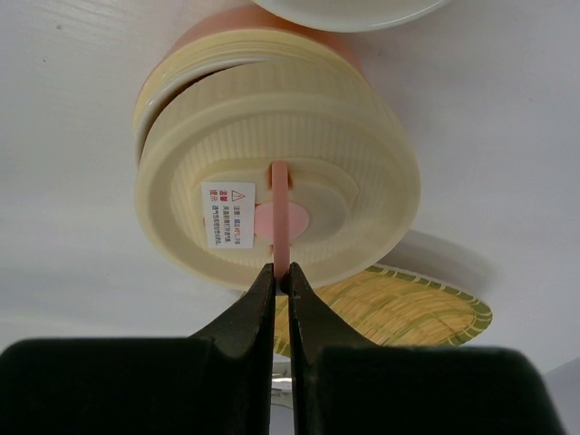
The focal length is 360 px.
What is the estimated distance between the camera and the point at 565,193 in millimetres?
235

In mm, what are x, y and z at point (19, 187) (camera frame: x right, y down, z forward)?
(-179, -22, 232)

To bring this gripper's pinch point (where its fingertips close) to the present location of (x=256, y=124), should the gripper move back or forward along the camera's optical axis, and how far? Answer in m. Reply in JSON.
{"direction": "back", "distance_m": 0.028}

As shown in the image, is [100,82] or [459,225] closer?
[100,82]

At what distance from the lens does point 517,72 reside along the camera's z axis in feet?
0.579

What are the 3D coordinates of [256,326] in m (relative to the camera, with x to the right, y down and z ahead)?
(-0.008, 0.025, 0.082)

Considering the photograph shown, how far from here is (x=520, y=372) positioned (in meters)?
0.033

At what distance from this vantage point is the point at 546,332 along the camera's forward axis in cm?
38.0

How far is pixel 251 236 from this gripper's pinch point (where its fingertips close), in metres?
0.023

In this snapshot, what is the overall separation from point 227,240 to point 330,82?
3.30 inches

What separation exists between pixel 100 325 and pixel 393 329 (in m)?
0.305

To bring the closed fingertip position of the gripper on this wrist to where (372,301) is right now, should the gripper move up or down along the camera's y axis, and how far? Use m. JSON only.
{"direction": "down", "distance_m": 0.054}

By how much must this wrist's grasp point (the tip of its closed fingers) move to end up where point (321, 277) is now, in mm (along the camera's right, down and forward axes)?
(20, 9, 35)

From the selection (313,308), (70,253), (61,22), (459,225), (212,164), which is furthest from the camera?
(70,253)

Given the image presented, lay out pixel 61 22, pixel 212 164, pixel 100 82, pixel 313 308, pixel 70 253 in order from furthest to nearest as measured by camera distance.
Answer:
1. pixel 70 253
2. pixel 100 82
3. pixel 61 22
4. pixel 212 164
5. pixel 313 308

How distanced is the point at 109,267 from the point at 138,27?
204 millimetres

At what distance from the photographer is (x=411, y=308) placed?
328mm

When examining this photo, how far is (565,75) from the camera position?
178 millimetres

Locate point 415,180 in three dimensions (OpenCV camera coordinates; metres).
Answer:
(0.049, -0.016, 0.139)

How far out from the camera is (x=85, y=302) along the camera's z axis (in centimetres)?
33.7

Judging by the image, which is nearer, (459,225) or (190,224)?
(190,224)

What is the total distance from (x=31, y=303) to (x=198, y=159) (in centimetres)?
31.5

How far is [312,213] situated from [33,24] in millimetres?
154

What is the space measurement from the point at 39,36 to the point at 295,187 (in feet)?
0.466

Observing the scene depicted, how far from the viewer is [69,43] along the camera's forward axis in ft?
0.547

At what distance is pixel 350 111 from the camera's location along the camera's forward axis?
0.117 meters

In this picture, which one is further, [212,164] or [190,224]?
[190,224]
